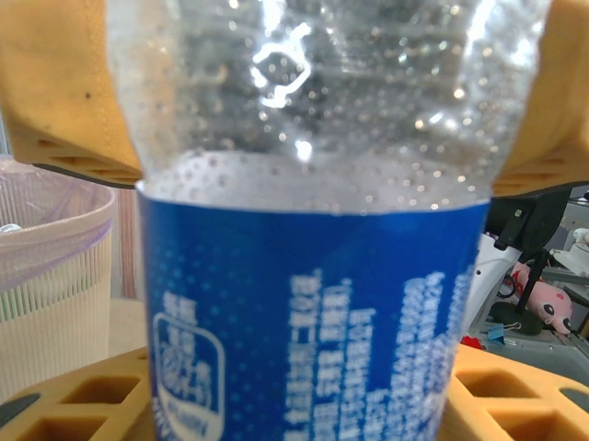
Who's closer to the camera, pixel (294, 256) or the bin located at (46, 303)?
Comparing pixel (294, 256) with the bin located at (46, 303), the nearer to the camera is pixel (294, 256).

Work out how far pixel (95, 369) is from the camera's viewpoint. Report lengths in inches.
The distance from the camera to pixel (95, 369) is 2.9 in.

For this image, determine the depth of pixel (31, 160). Report lengths in inches.
Pixel (31, 160) appears at a camera distance of 2.6 in.

depth from camera for pixel (485, 363)
Report lengths in inches.
The distance between the lens and pixel (485, 363) is 2.8 in.

depth from camera for pixel (61, 113)
Report lengths in inches.
Pixel (61, 113) has a depth from the camera of 2.2 in.

